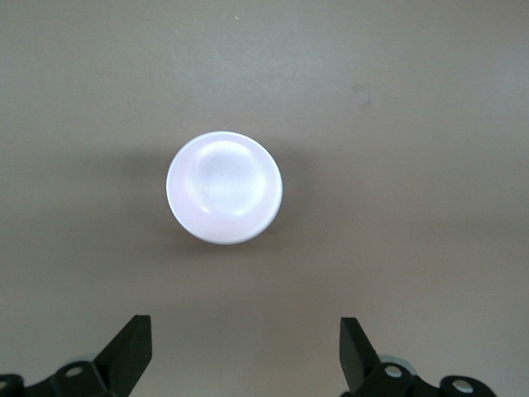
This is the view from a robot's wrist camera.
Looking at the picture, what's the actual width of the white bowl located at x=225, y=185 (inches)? Around 5.0 in.
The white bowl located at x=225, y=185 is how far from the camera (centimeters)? Around 38.1 cm.
